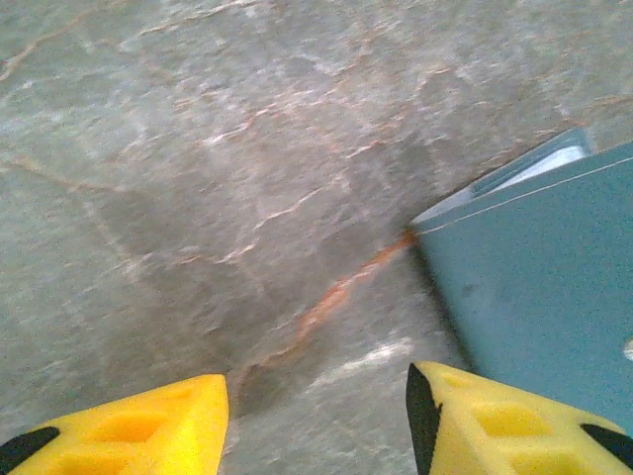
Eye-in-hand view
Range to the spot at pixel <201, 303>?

10.6 cm

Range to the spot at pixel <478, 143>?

13.4 cm

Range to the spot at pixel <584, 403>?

11.7 cm

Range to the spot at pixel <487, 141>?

13.5 cm

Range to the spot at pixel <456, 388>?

7.5 cm

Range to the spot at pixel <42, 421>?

9.5 cm

